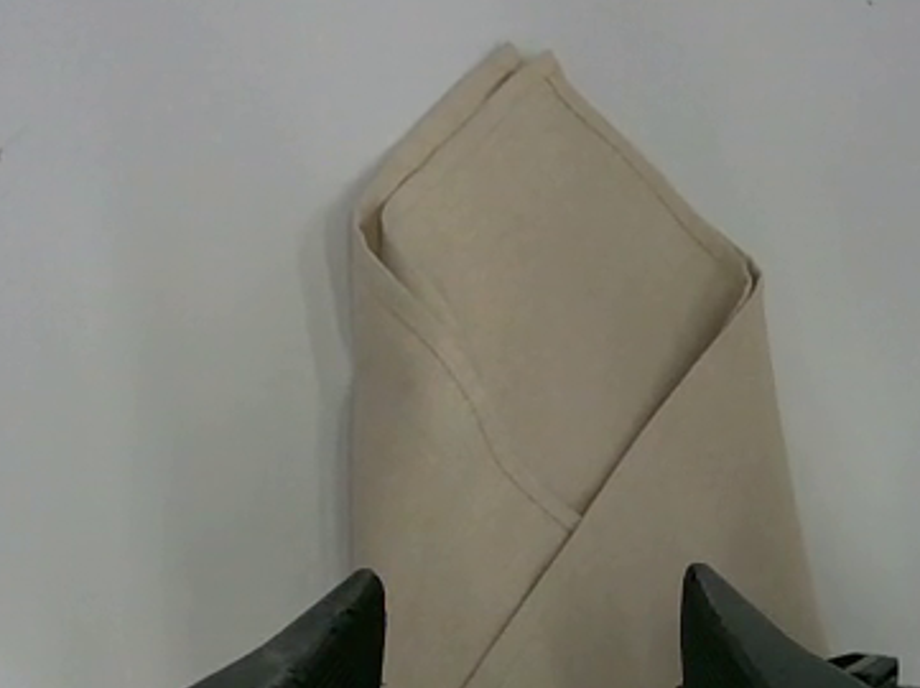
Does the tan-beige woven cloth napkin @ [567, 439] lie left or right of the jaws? right
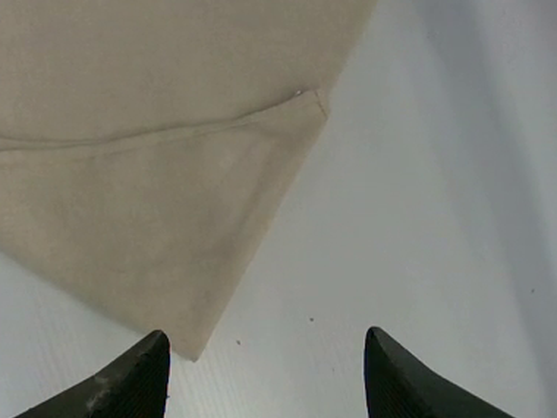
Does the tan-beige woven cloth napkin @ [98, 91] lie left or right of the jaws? left
